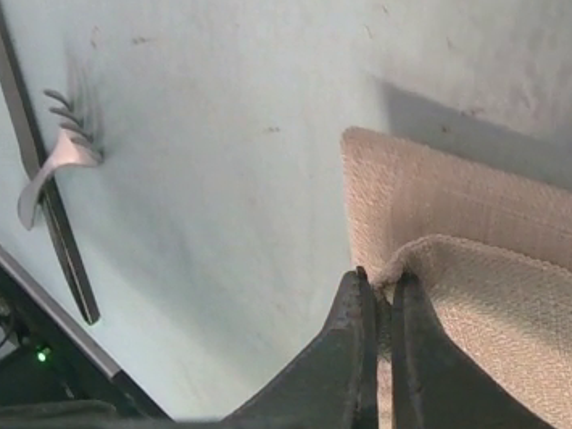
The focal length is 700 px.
[request] Need the farther of the spot at pixel <92, 195> and the spot at pixel <136, 183> from the camera.
[reply] The spot at pixel <92, 195>.
[request] Need the farther of the spot at pixel <47, 0> and the black knife near <28, 128> from the camera.
[reply] The black knife near <28, 128>.
[request] Need the farther of the spot at pixel <179, 407> and the spot at pixel <118, 44> from the camera.
[reply] The spot at pixel <179, 407>.
